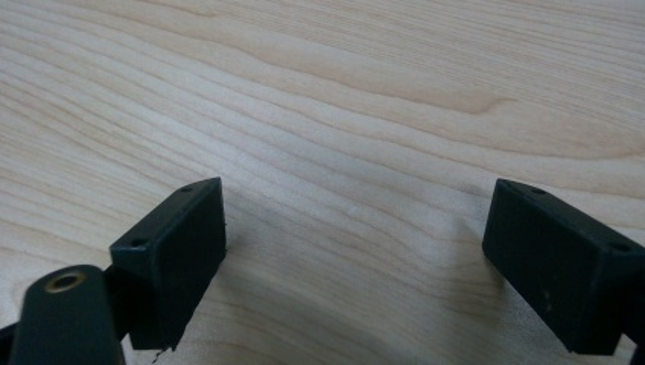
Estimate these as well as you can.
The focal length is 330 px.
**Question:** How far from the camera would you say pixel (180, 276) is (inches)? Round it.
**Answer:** 3in

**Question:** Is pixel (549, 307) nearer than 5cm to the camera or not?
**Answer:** no

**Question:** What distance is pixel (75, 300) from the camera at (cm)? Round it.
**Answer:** 5cm

